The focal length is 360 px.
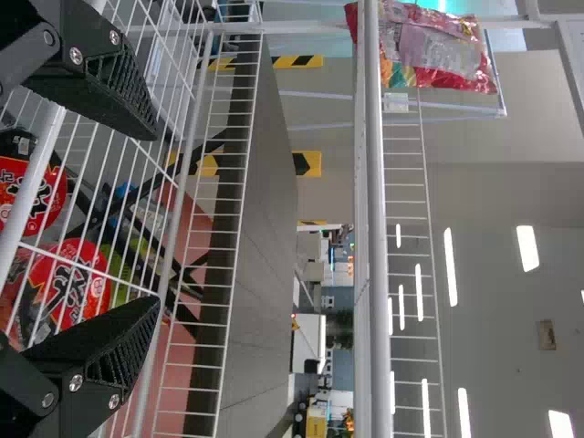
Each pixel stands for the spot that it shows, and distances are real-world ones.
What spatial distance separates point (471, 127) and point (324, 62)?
2.683 ft

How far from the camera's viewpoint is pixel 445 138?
1.66 m

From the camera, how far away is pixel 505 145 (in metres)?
1.60

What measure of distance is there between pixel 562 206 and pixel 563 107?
1.839ft

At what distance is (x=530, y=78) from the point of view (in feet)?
5.63

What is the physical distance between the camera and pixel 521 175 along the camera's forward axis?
1653 mm

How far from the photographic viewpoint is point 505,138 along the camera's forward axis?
5.287 feet

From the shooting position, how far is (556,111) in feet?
5.33

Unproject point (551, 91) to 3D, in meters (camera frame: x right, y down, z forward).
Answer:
(1.199, -0.590, 1.671)

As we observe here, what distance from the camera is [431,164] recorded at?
5.323 ft

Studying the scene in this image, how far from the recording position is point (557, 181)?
1673 millimetres

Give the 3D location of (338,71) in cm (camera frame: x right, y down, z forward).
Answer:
(22.4, -76.2, 187.6)

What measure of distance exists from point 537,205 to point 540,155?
465 mm

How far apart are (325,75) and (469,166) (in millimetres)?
855

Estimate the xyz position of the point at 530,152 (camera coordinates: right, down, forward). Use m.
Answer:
(1.031, -0.283, 1.567)

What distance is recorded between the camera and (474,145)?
1620 millimetres
